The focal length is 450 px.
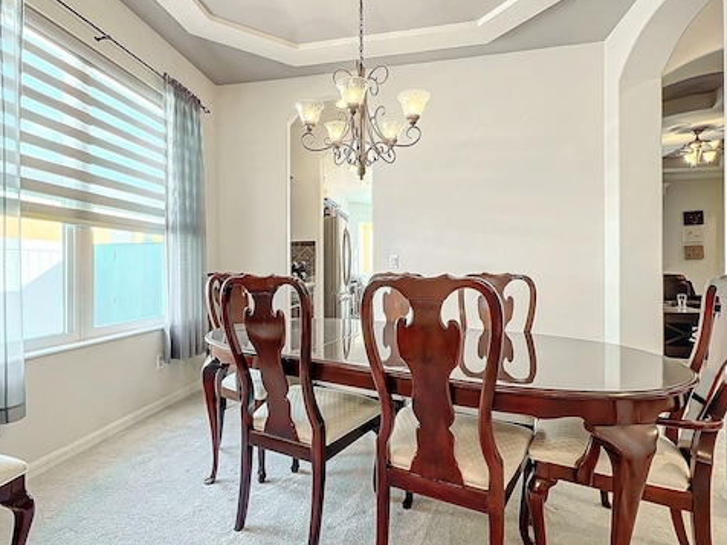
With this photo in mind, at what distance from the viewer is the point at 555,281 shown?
381 centimetres

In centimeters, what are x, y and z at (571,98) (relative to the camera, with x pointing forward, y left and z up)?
(376, -168, 142)

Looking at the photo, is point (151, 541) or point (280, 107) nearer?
point (151, 541)

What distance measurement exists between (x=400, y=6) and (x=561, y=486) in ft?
10.3

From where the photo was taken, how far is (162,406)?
338 centimetres

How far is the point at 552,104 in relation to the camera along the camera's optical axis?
380 centimetres

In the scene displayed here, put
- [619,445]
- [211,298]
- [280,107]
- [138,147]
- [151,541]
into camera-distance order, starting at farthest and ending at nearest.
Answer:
[280,107], [138,147], [211,298], [151,541], [619,445]

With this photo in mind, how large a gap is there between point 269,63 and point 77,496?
3.46 meters

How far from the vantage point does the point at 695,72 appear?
417 cm

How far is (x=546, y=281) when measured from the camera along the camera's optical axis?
3.82 metres

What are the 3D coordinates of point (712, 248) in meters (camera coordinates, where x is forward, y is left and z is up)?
(7.23, -5.30, 0.38)

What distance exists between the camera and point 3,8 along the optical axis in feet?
6.44

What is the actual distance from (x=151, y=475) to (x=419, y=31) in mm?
3532

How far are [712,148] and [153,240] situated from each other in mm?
6770

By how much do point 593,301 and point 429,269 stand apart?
4.31ft

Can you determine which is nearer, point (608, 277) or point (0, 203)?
point (0, 203)

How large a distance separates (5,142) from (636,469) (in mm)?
2765

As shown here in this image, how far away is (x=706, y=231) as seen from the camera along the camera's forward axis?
23.8ft

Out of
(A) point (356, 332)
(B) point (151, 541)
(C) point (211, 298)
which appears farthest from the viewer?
(A) point (356, 332)

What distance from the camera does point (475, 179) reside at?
12.9 ft

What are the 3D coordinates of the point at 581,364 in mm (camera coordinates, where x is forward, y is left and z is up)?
(1815, -842, -357)

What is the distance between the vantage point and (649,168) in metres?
3.42

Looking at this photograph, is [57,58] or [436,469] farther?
[57,58]
